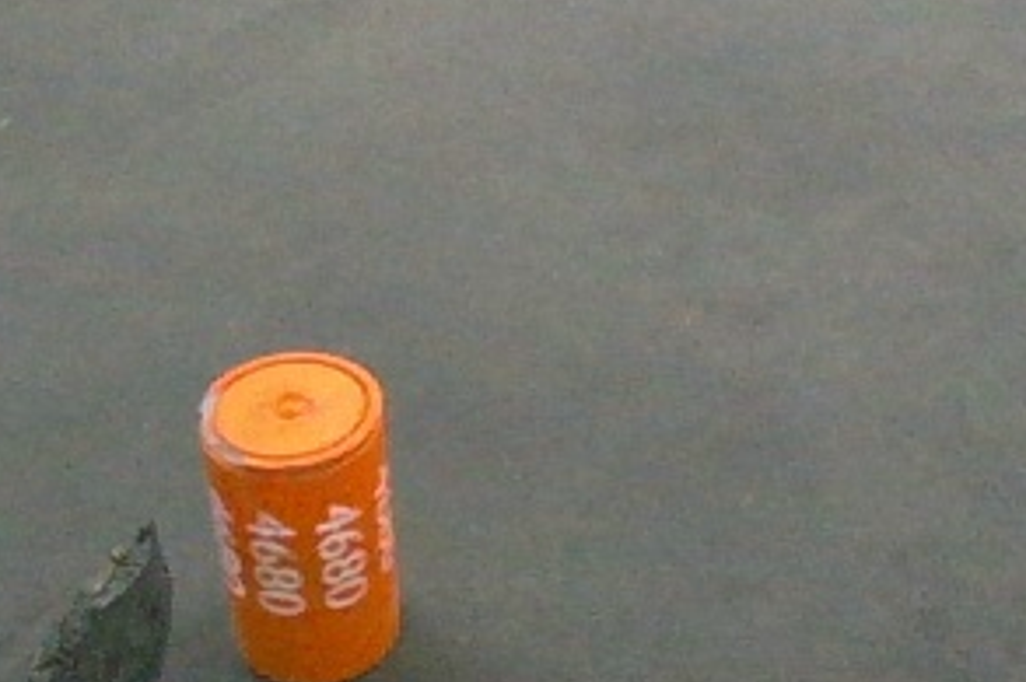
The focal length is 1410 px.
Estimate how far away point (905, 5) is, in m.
0.865
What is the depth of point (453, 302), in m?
0.549
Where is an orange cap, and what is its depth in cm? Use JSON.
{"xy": [295, 522], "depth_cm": 34.2}
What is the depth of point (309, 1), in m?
0.844
